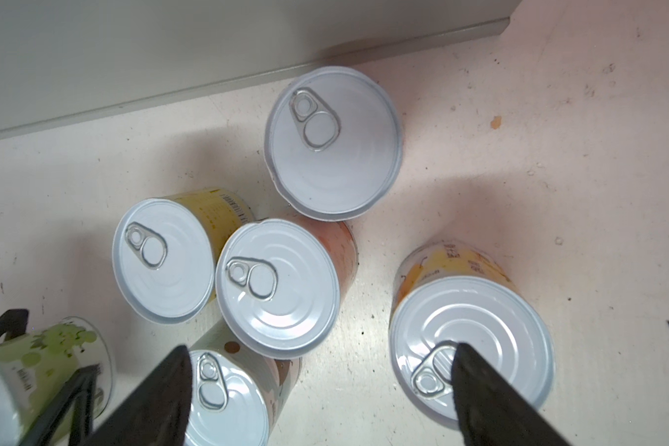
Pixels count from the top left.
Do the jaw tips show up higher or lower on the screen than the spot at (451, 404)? higher
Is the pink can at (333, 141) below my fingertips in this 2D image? no
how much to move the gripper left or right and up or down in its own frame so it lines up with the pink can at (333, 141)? 1.1 cm right / 2.5 cm up
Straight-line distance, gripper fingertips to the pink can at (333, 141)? 10.3 cm
